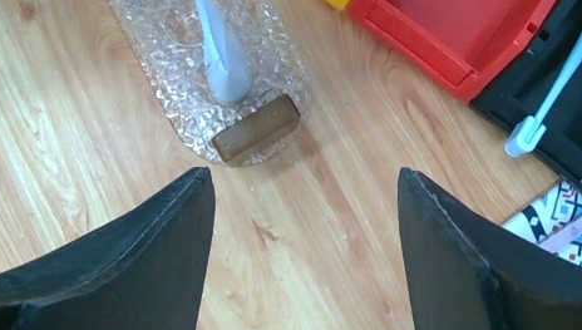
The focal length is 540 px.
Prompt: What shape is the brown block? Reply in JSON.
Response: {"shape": "rectangular"}

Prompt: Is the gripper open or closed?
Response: The gripper is open.

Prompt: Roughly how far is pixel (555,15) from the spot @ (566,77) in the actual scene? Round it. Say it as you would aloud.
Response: six centimetres

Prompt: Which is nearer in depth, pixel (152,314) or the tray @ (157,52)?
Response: pixel (152,314)

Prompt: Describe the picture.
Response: Two dark gripper fingers reach over a light wood-grain surface holding a brown block and a light blue object on bubble wrap, with red and black containers, another light blue item and something patterned at the right.

